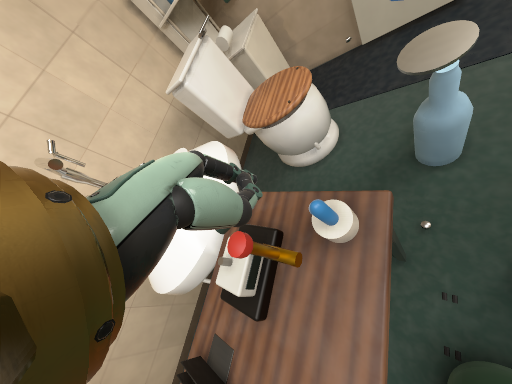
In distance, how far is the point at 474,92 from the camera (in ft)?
3.19

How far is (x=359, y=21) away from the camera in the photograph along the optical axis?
4.574 feet

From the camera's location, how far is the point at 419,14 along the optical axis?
50.34 inches

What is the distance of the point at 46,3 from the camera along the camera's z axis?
979 mm

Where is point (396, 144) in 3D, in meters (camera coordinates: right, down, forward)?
(0.870, -0.294, 1.122)

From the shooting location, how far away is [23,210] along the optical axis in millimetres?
30

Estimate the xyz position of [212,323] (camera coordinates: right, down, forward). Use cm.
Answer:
(-10.6, 32.1, 44.3)

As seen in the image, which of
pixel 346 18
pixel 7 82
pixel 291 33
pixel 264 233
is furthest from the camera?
pixel 291 33

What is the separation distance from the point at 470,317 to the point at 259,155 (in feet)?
5.63

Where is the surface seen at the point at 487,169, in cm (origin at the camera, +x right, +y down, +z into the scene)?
(106.8, -10.4, 83.6)

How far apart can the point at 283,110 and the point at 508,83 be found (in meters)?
1.11

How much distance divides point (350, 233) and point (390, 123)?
1.26 meters

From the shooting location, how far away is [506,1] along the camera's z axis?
3.375ft

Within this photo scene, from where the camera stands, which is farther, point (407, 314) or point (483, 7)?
point (483, 7)

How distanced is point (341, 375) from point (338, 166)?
123.8 cm

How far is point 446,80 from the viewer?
61.6 cm

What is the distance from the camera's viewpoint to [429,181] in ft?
3.13

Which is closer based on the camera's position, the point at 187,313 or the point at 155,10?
the point at 155,10

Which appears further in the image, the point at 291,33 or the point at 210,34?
the point at 291,33

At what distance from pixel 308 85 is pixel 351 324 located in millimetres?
1097

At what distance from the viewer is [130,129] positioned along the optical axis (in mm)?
1257

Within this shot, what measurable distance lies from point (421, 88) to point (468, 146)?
0.49 metres

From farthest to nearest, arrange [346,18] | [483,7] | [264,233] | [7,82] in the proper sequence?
[346,18] > [483,7] > [7,82] > [264,233]
